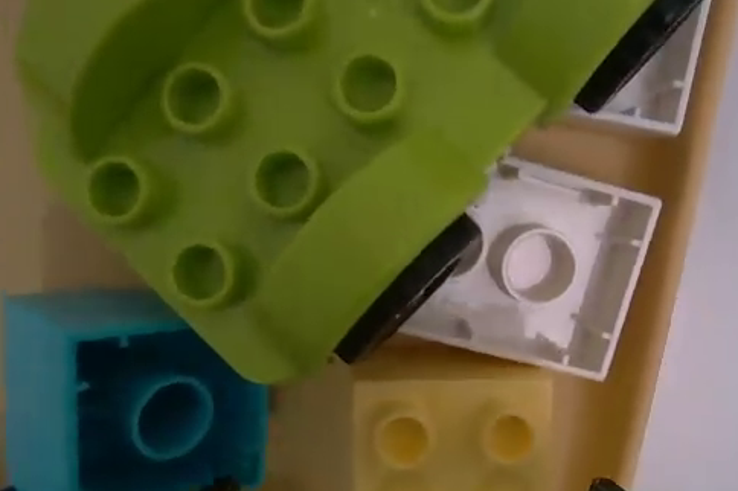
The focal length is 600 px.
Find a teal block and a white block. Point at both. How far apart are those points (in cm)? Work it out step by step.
Teal block: at (136, 412), depth ≈ 8.7 cm
White block: at (542, 266), depth ≈ 10.1 cm
Difference across the image ≈ 6.6 cm
Depth difference = 10.1 - 8.7 = 1.4 cm
Straight-line distance = √(difference across the image² + depth difference²) = √(6.6² + 1.4²) = 6.7 cm
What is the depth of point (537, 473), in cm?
9.6
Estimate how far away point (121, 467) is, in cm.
9.1
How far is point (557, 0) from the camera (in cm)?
6.9
